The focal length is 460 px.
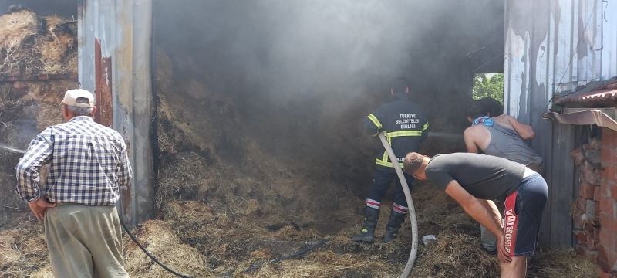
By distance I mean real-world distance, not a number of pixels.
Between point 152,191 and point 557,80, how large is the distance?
192 inches

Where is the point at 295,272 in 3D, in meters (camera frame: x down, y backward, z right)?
(1.33, -4.60, -0.13)

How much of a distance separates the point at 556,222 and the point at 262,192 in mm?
3854

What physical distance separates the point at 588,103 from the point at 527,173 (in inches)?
30.4

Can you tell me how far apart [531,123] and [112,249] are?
423 centimetres

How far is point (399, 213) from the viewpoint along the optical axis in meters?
5.40

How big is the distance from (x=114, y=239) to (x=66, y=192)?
21.0 inches

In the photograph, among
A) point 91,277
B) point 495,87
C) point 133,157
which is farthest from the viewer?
point 495,87

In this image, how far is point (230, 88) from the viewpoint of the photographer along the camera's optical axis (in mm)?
8328

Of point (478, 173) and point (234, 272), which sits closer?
point (478, 173)

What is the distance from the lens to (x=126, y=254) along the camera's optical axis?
16.5 ft

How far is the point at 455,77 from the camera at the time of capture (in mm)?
9242

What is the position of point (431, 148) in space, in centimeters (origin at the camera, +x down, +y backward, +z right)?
(17, -798, 214)

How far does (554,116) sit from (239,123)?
5030 mm

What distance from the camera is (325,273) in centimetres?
455

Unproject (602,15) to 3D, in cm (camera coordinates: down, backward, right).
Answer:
(-116, -430, 276)

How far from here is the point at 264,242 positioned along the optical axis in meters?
5.40

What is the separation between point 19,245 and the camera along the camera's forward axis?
525cm

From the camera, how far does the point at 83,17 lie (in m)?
5.62

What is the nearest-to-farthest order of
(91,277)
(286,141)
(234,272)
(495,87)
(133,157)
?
(91,277) → (234,272) → (133,157) → (286,141) → (495,87)

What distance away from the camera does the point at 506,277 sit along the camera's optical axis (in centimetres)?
359

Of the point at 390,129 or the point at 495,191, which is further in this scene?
the point at 390,129

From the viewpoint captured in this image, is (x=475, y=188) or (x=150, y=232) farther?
(x=150, y=232)
